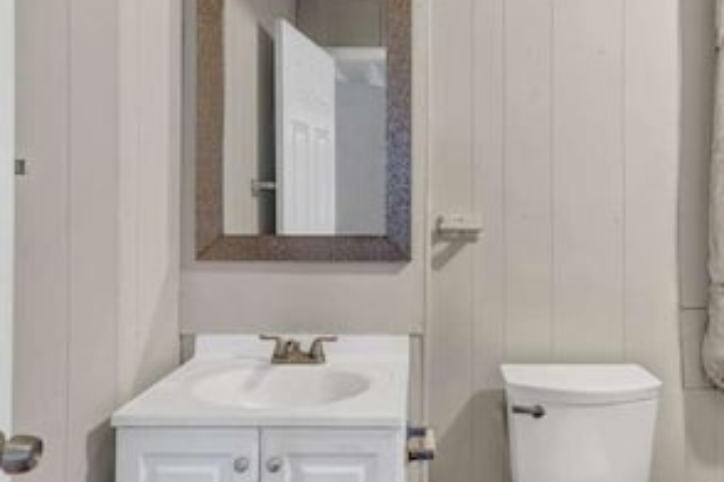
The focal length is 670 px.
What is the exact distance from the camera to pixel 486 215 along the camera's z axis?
1992mm

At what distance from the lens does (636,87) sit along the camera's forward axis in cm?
190

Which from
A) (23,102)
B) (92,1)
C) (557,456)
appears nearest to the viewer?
(23,102)

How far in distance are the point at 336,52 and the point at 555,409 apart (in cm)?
113

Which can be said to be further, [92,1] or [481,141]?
[481,141]

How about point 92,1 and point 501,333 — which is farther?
point 501,333

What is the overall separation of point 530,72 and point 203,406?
128 cm

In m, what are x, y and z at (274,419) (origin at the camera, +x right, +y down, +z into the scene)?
(-0.16, 0.34, 1.38)

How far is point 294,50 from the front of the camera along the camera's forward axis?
1.84 m

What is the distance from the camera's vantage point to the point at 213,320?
74.8 inches

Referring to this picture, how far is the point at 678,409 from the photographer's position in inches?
77.4

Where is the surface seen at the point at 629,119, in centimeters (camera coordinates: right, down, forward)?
(81, -37, 191)

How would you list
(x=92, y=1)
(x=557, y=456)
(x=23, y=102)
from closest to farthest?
1. (x=23, y=102)
2. (x=92, y=1)
3. (x=557, y=456)

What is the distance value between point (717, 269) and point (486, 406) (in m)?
0.78

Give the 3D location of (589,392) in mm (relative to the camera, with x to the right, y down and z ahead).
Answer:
(607, 392, 1753)

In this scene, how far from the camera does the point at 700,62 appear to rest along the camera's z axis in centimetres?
186

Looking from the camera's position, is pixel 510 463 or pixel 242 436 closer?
pixel 242 436

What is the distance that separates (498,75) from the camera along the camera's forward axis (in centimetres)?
195

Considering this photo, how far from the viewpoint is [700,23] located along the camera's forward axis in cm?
186

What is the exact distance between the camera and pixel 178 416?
1.41m

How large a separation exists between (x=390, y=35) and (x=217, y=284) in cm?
83

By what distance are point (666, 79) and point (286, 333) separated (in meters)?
1.32

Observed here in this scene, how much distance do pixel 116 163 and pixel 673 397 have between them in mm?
1652
